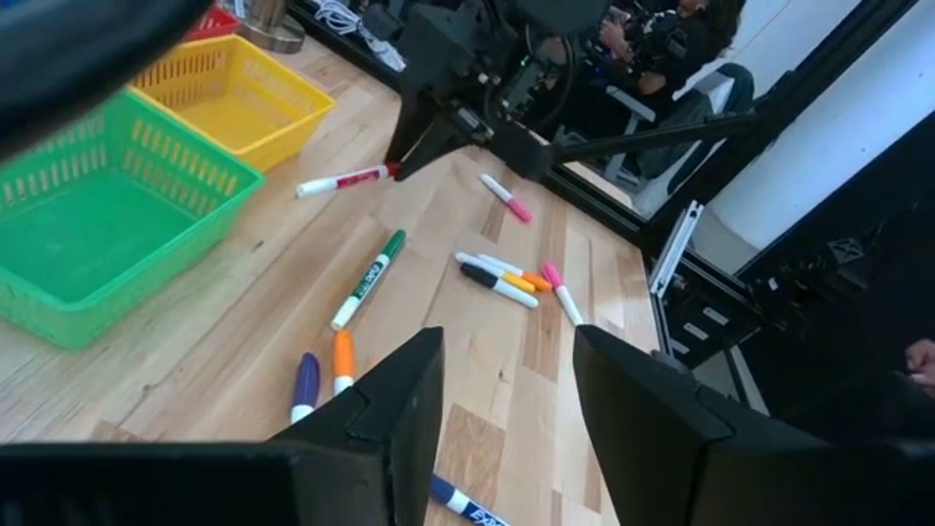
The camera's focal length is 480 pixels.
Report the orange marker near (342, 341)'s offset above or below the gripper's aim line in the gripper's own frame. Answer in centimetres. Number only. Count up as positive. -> -10.2
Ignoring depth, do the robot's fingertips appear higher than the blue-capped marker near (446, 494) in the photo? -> yes
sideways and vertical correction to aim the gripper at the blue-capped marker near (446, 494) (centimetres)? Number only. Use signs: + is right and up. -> (-2.5, -17.1)
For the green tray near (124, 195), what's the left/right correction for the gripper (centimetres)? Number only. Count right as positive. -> -24.9
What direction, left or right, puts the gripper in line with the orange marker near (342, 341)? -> left
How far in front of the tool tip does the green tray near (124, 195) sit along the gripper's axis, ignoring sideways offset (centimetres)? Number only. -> 22.2
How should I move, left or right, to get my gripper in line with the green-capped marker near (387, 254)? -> left
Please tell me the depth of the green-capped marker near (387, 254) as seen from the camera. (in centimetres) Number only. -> 40.8
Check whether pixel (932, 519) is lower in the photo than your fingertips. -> yes
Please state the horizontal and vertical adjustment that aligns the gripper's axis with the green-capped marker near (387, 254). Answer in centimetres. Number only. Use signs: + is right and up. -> (-8.2, -7.4)
